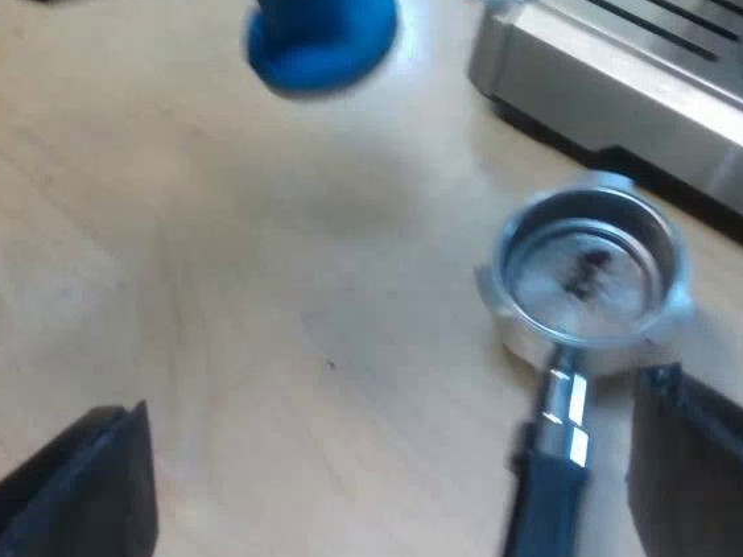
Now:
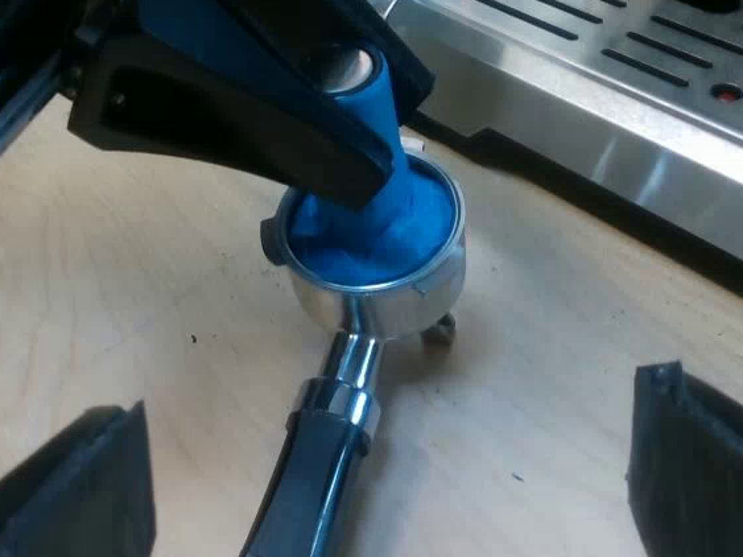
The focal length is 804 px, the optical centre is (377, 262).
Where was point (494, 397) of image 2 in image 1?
hidden
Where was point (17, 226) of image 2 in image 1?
[134, 238]
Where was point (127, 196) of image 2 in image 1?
[240, 205]
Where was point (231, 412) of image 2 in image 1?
[382, 445]
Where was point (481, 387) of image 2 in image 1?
[627, 423]
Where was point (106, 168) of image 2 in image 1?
[213, 173]
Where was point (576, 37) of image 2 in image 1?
[715, 56]
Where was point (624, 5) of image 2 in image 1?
out of view
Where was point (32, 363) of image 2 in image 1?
[176, 390]
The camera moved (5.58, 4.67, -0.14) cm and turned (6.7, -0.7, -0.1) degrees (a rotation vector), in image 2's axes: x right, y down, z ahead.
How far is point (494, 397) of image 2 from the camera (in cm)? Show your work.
Match in image 1: hidden, so can't triangulate
Depth by eye ≈ 27.4 cm
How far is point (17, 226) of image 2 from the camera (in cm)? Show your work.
Match in image 1: (134, 238)
Lens distortion: small
With the camera's turn undone = (134, 238) rotated by (-6.7, 0.7, 0.1) degrees = (144, 332)
Shift in x = 144 - 17 = 127 px
Pixels from centre = 144 - 377 = -233 px
Depth = (focal length * move right - pixels from centre * move ahead) / shift = (804 * 5.58 - (-233) * (-0.14)) / 127 = (4486.32 - 32.62) / 127 = 4453.7 / 127 = 35.1 cm
